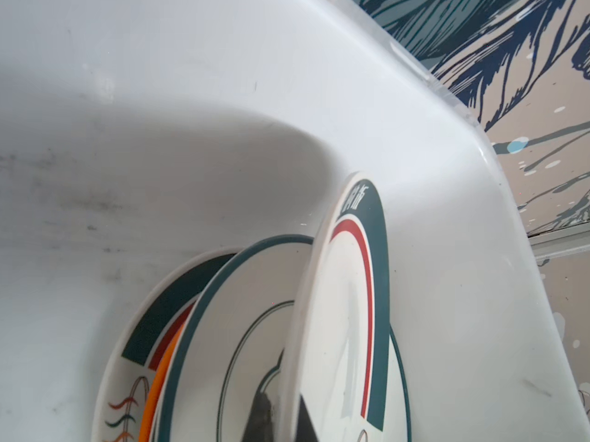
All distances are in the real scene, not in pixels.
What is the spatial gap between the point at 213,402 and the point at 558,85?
29.7cm

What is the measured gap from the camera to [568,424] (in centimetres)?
16.5

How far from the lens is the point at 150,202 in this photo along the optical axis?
183 millimetres

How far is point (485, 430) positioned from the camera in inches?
7.41

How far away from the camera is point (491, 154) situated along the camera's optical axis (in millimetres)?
207

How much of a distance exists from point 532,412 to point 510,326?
4.2 cm

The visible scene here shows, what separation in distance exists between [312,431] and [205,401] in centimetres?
5.9

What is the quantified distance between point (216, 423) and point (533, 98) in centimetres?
29.6

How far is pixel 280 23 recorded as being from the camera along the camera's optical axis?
113mm

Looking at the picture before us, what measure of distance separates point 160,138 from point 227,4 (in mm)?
70

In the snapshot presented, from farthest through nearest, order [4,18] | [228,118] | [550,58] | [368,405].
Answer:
[550,58]
[368,405]
[228,118]
[4,18]

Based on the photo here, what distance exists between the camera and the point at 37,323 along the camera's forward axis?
5.40 inches

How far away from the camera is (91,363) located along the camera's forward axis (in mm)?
146

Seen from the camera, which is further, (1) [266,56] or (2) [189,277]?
(2) [189,277]

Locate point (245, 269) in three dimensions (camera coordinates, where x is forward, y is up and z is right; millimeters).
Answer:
(145, -21, -24)

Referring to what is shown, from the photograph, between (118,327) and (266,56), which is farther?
(118,327)

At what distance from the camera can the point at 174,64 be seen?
0.386ft

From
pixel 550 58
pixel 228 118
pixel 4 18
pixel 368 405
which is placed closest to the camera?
pixel 4 18

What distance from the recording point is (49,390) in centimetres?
13.3

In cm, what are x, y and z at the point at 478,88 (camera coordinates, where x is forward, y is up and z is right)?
(22.5, 8.6, 12.6)

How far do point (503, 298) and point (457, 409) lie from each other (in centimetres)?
7.2

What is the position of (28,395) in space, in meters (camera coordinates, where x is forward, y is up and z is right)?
(0.128, -0.072, -0.117)

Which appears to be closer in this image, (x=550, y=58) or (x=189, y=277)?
(x=189, y=277)
